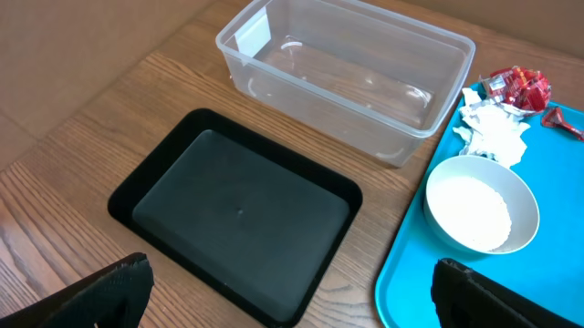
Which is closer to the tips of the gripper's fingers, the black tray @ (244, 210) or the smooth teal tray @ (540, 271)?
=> black tray
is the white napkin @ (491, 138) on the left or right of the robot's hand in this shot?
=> right
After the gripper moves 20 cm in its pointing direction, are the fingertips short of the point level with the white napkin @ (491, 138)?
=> Yes
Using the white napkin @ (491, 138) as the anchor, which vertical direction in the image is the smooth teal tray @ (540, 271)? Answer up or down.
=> down
